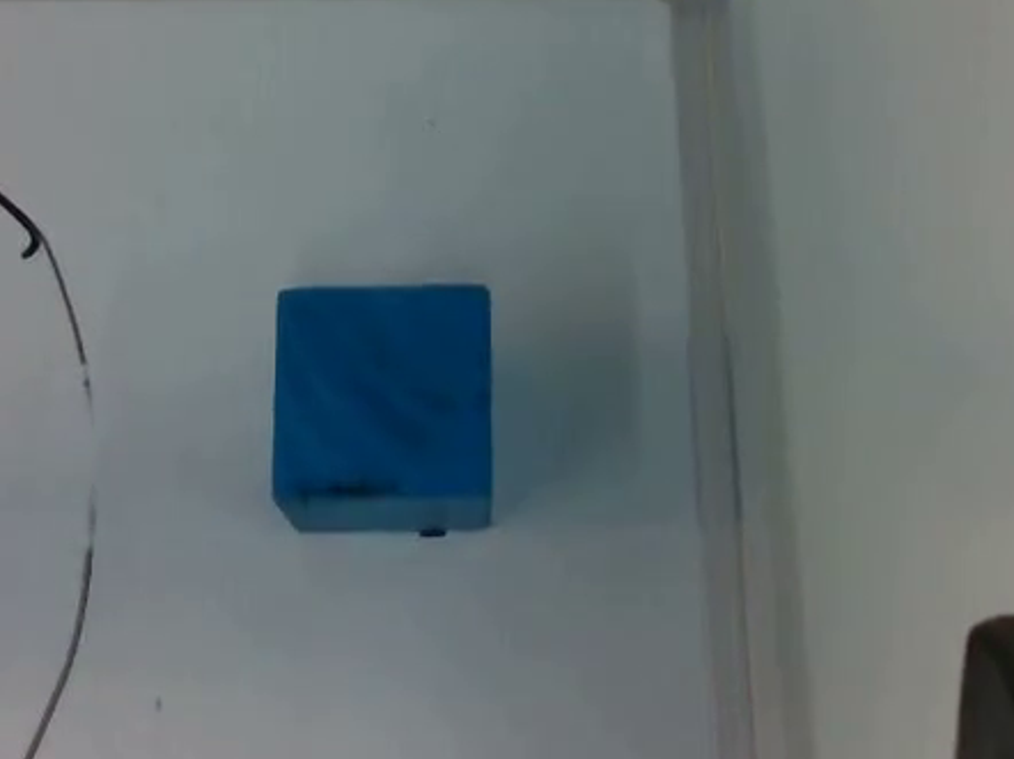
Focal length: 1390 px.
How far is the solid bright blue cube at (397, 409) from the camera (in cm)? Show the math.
Physical size ≈ 4.8 cm
Opposite edges: (276, 409), (489, 409)
Size in the image = 489 - 276 = 213 px
Depth = focal length * physical size / size in the image = 1390 * 4.8 / 213 = 31.3 cm
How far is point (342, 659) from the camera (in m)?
0.349
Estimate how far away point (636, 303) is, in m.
0.378
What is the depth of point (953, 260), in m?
0.387
